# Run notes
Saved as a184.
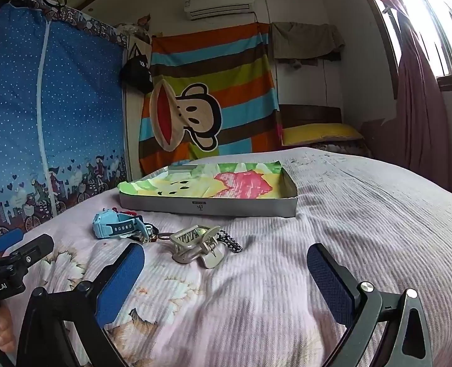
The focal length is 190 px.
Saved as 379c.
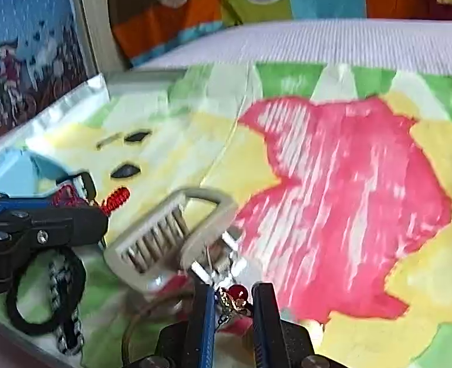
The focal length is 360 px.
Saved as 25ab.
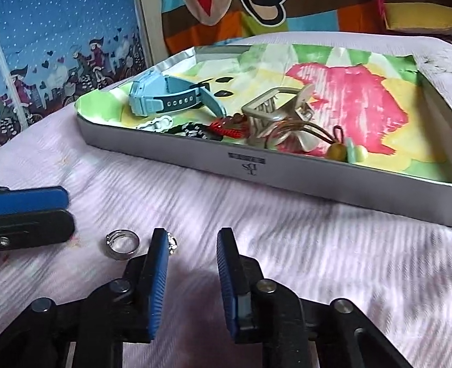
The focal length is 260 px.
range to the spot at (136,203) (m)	0.174
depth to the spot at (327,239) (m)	0.138
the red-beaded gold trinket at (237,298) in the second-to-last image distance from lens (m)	0.125
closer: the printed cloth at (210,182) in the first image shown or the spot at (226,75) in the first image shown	printed cloth at (210,182) in the first image shown
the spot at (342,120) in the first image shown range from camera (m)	1.659
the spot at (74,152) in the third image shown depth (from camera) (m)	0.222
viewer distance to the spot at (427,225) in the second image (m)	0.171
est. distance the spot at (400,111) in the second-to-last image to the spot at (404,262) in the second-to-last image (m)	0.127
